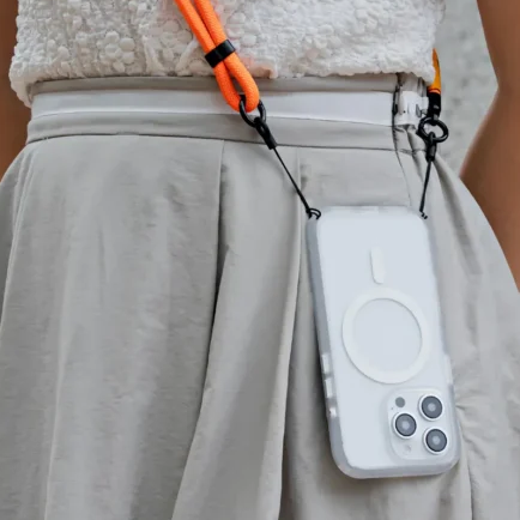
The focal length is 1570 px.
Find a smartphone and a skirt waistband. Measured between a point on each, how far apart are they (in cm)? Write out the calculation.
Smartphone: at (381, 344), depth ≈ 89.0 cm
Skirt waistband: at (215, 119), depth ≈ 91.6 cm
Gap across the image ≈ 16.1 cm
Depth gap = 91.6 − 89.0 = 2.6 cm
Straight-line distance = √(gap across the image² + depth gap²) = √(16.1² + 2.6²) = 16.3 cm
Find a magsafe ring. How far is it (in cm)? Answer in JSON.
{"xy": [356, 349], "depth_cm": 88.1}
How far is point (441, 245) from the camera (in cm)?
94.0
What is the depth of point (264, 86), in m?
0.917
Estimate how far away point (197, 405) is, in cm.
89.0
